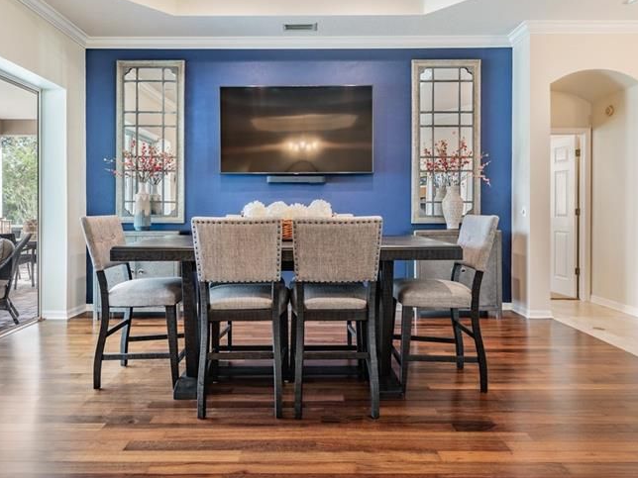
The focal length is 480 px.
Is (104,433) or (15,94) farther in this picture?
(15,94)

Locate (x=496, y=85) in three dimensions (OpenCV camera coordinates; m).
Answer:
(1.83, -1.59, 4.97)

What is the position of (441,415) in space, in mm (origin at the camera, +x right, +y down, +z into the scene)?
(599, 865, 2386)

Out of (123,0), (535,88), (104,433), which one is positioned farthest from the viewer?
(535,88)

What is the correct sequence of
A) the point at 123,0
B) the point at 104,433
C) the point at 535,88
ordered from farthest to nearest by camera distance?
the point at 535,88 → the point at 123,0 → the point at 104,433

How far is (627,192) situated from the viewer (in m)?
4.99

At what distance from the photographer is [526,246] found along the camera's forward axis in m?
4.71

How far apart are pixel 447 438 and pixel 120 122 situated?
4331mm

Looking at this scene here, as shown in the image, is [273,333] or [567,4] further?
[567,4]

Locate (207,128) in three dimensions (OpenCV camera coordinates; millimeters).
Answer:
(-1159, -1153, 4927)

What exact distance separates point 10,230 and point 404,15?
3930mm

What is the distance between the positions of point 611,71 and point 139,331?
502cm

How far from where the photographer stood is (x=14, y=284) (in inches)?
161

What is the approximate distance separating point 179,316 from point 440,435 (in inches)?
127

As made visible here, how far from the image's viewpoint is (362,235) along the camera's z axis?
2277 millimetres

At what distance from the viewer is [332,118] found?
488cm

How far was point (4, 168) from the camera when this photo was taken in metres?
3.95

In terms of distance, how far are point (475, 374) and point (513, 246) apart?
228 cm

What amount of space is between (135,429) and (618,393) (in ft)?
8.30

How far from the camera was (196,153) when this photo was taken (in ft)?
16.2

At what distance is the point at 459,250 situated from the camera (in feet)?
8.12

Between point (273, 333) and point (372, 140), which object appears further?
point (372, 140)

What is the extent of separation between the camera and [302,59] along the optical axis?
4.92 m
